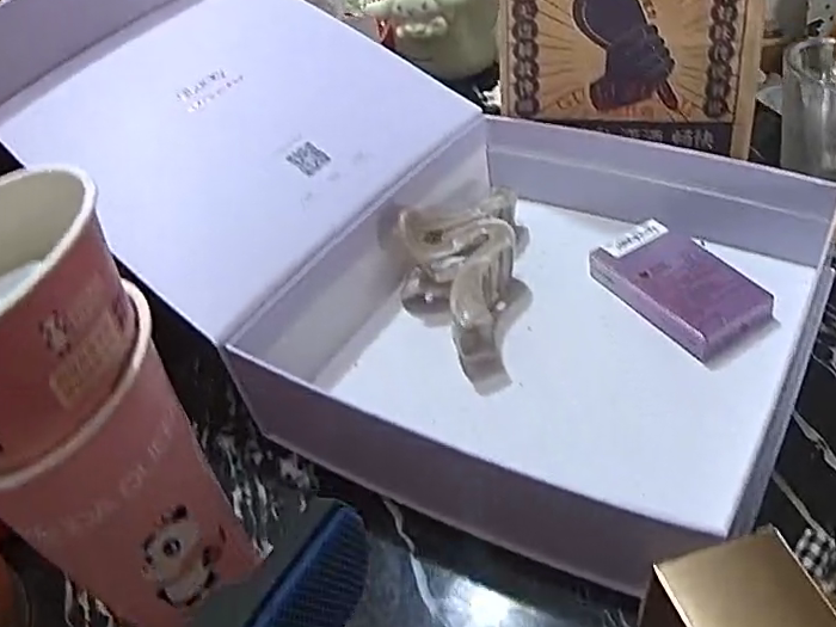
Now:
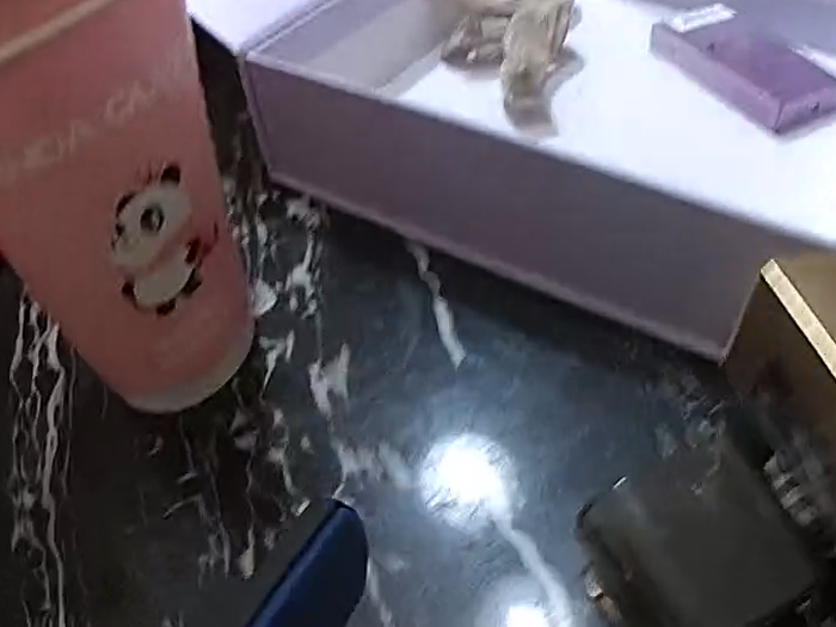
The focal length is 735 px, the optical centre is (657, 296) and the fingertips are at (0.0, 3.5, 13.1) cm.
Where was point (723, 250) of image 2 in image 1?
[638, 532]
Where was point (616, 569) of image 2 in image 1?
out of view
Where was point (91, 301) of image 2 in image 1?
[134, 600]
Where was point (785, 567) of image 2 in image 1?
out of view
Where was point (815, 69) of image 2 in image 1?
[742, 284]
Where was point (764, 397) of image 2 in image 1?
out of view
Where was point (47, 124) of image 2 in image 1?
[77, 505]
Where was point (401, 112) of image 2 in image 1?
[360, 414]
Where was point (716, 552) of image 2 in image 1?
out of view
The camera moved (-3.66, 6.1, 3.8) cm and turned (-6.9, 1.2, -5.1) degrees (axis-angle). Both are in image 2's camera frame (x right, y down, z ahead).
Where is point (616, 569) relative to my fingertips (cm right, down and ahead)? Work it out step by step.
Same point in image 1: out of view, so can't triangulate
Depth by eye ≈ 15.4 cm
Right of the camera ≈ -0.9 cm
Down from the camera ≈ 6.0 cm
Offset = (right, down, depth) - fingertips = (-0.9, 6.0, 15.4) - (0.0, 3.5, 13.1) = (-0.9, 2.5, 2.3) cm
Between the fingers? no
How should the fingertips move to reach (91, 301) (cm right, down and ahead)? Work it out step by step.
Same point in image 1: (134, 600)
Lens distortion: too large to triangulate
Depth by eye ≈ 14.8 cm
Right of the camera ≈ -14.6 cm
Down from the camera ≈ 0.1 cm
Offset = (right, down, depth) - fingertips = (-14.6, 0.1, 14.8) - (0.0, 3.5, 13.1) = (-14.6, -3.4, 1.7) cm
Between the fingers? no
